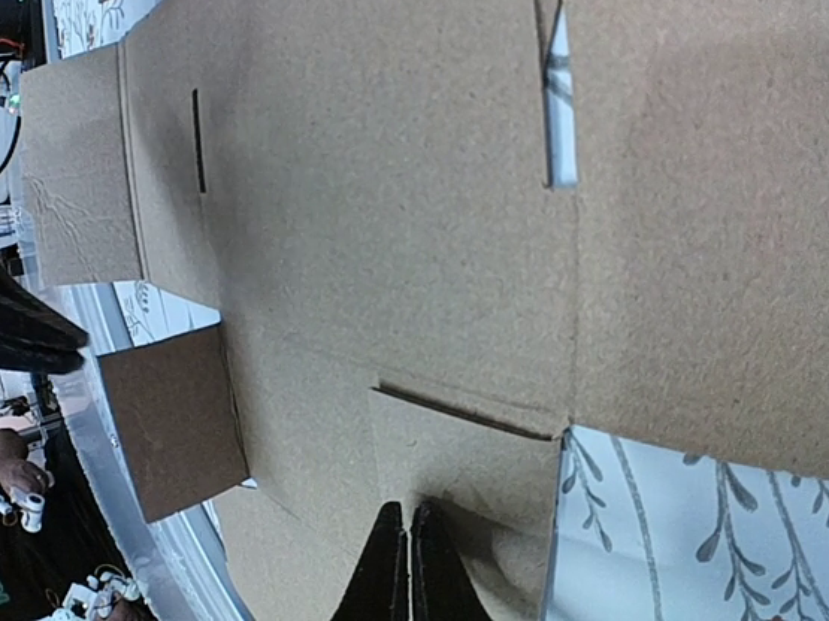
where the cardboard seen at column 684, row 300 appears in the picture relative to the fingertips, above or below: Above
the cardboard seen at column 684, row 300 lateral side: Right
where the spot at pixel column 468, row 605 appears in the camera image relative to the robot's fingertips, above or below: Below
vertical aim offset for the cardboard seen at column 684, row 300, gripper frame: 5.9 centimeters up
